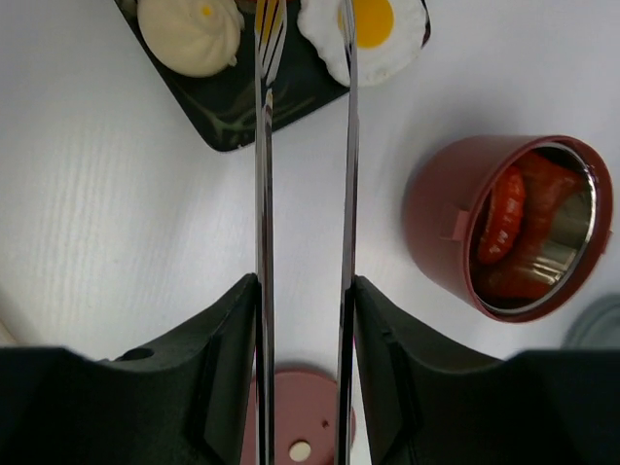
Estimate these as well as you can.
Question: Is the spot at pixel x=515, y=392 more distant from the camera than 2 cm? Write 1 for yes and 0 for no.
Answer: 1

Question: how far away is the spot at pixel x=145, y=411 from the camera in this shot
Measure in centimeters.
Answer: Its depth is about 5.2 cm.

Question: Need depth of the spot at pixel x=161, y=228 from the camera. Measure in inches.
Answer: Somewhere near 11.1 in.

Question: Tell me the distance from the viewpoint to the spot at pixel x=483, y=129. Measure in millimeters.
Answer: Roughly 351 mm from the viewpoint.

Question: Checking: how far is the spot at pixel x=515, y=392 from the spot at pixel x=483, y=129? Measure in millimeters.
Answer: My estimate is 360 mm.

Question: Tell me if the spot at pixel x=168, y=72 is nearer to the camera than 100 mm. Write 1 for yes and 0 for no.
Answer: 0

